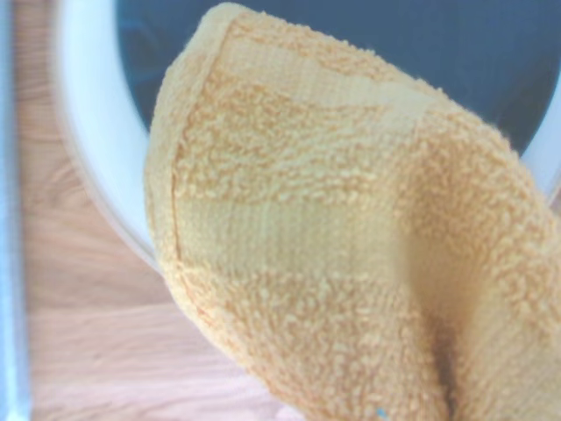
Question: I'm checking: point (129,109) further than 47 centimeters from the camera?
Answer: Nope.

Question: Along the viewing direction, how far away is point (112,138)?
Answer: 26.2 centimeters.

Question: Report the depth value at point (181,358).
Answer: 28.3 centimeters.

Question: the depth at point (151,315)?
Answer: 27.8 centimeters.

